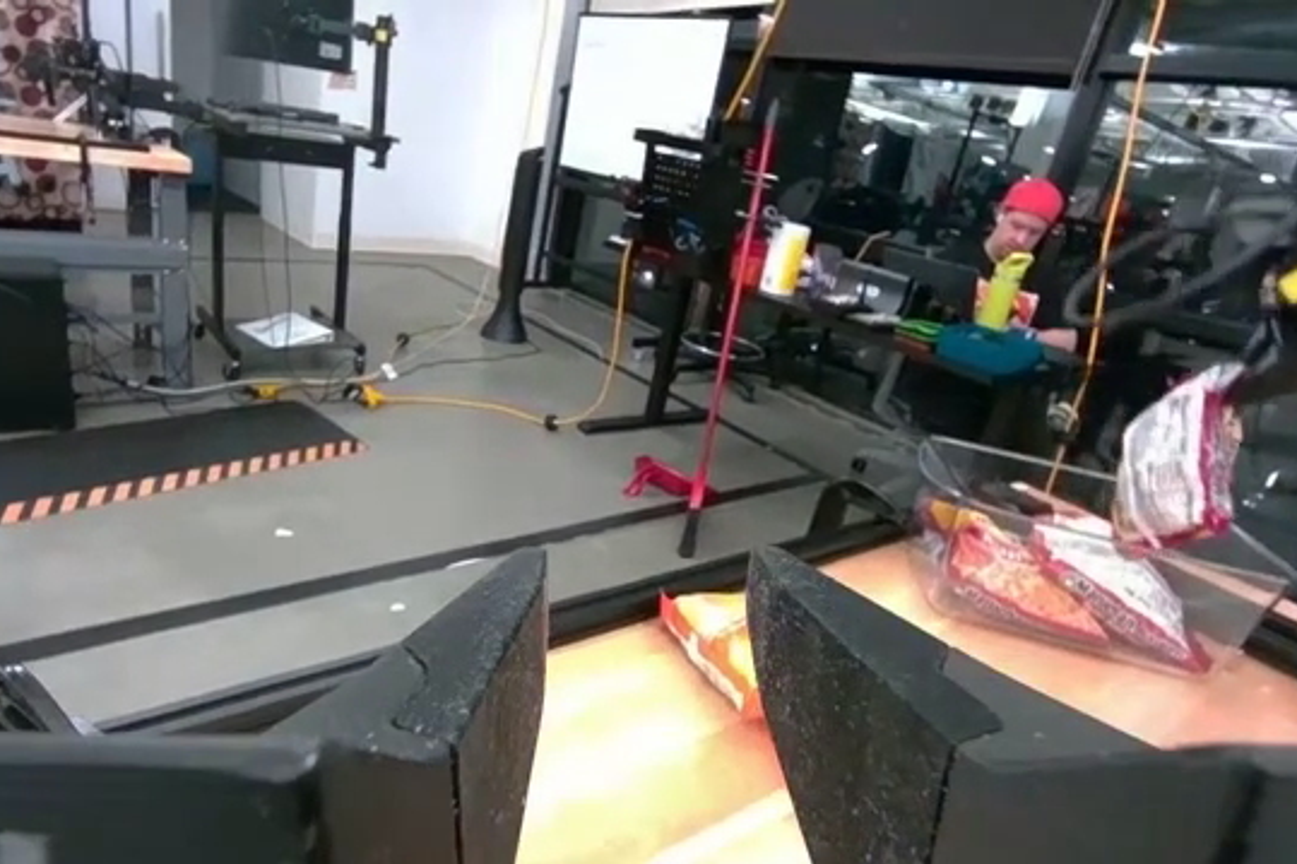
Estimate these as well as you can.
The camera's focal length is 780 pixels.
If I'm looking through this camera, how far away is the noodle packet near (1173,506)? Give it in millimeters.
The noodle packet near (1173,506) sits about 530 mm away.
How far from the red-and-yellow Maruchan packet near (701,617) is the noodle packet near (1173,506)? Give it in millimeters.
It comes to 338 mm.
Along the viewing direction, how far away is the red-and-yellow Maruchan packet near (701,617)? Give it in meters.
Maybe 0.501 m.
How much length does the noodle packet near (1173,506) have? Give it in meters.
around 0.113 m
